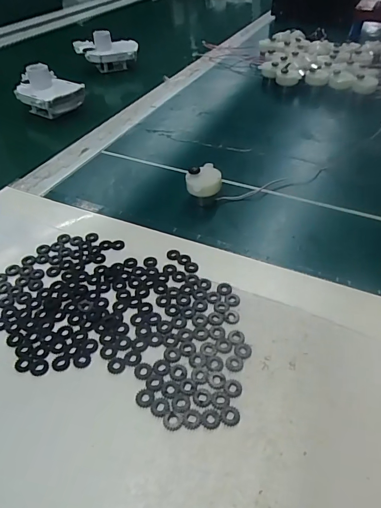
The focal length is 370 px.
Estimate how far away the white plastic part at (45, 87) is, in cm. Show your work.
Opposite edges: (21, 75), (80, 105)
Physical size ≈ 8.8 cm
Size in pixels = √((80 - 21)² + (105 - 75)²) = 66 px
Distance from the camera = focal length · physical size / size in pixels = 370 · 8.8 / 66 = 49.3 cm
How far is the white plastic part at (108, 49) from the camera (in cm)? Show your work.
Opposite edges: (78, 40), (134, 61)
Physical size ≈ 10.0 cm
Size in pixels = √((134 - 78)² + (61 - 40)²) = 60 px
Distance from the camera = focal length · physical size / size in pixels = 370 · 10.0 / 60 = 61.7 cm
